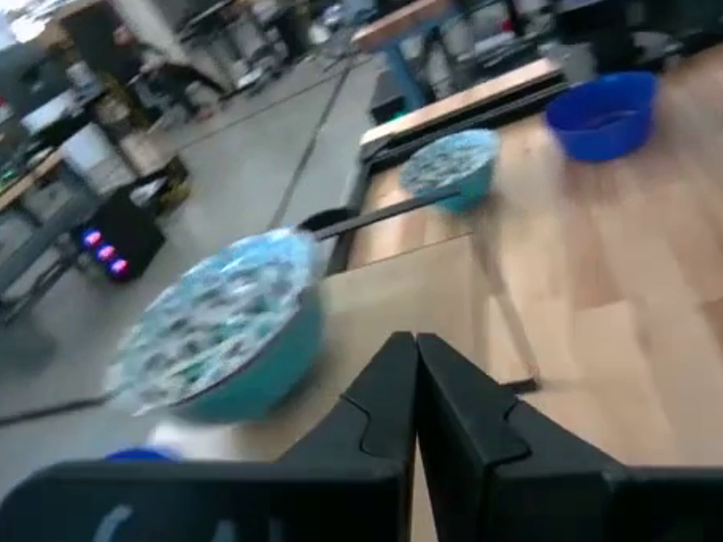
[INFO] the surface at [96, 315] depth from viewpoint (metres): 3.0
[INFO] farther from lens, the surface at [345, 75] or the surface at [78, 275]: surface at [345, 75]
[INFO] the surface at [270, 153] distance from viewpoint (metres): 3.9
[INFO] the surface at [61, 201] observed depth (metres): 3.7
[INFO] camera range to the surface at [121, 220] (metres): 3.4
